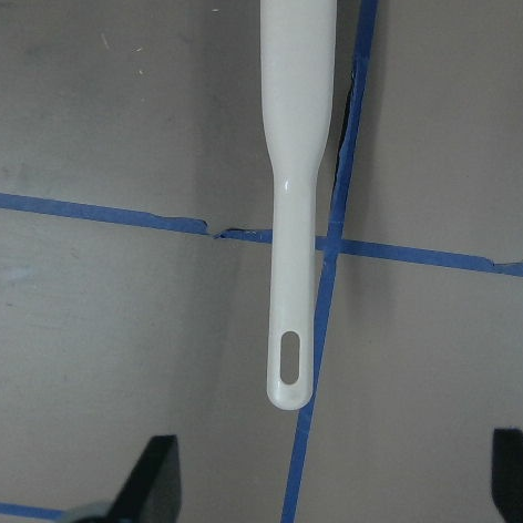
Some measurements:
| the brush handle at (297, 19) left/right of gripper | left |
| the brush handle at (297, 19) camera range | 25.8 cm |
